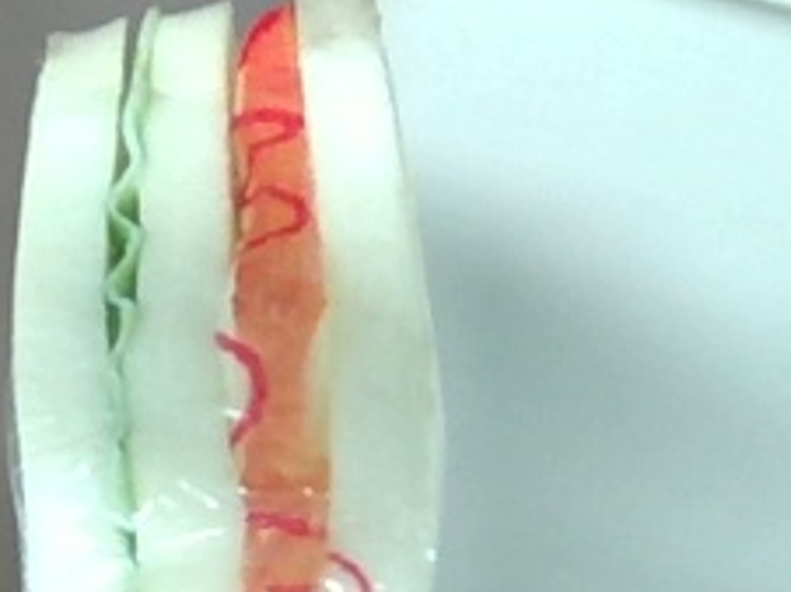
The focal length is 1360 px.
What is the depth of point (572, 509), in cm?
38.6
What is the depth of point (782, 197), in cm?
35.9
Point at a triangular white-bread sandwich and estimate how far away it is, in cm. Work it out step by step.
Location: (229, 408)
Edges: (15, 456), (438, 426)
Apparent size = √((438 - 15)² + (456 - 426)²) = 424 px
True size ≈ 4.8 cm
Depth = focal length · true size / apparent size = 1360 · 4.8 / 424 = 15.4 cm
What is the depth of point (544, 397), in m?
0.379
